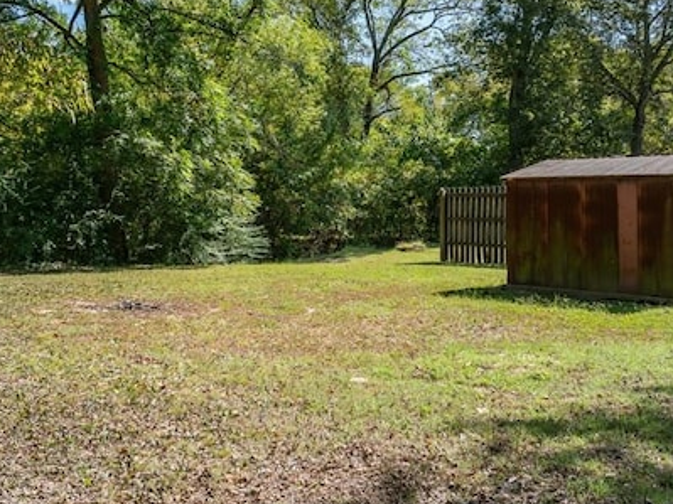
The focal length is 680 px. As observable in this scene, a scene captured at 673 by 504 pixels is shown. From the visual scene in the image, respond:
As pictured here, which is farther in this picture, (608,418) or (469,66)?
(469,66)

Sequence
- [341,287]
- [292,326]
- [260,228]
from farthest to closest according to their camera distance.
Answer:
[260,228] > [341,287] > [292,326]

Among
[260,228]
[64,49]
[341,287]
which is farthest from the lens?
[260,228]

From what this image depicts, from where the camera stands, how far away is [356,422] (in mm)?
3729

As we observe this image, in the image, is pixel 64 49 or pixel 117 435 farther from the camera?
pixel 64 49

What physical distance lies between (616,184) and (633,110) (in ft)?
42.5

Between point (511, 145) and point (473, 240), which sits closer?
point (473, 240)

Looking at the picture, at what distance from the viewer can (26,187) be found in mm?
12607

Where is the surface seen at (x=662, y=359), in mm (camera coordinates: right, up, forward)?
(2359, -774, 5148)

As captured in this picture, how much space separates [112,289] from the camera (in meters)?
8.83

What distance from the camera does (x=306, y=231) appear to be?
1716cm

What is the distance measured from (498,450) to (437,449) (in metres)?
0.28

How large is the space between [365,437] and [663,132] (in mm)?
20260

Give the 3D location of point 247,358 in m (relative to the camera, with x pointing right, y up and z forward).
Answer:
(-0.68, -0.80, 5.18)

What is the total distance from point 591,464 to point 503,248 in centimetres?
995

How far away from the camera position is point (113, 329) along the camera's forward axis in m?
6.14

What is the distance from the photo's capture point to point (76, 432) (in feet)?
11.6

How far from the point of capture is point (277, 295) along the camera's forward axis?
28.0 feet

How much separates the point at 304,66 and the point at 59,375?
15.1m

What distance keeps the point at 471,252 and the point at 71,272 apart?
24.2ft

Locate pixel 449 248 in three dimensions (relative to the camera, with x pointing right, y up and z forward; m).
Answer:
(2.23, 0.08, 13.62)

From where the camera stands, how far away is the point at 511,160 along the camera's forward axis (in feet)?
63.6

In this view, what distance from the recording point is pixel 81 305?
24.4 feet
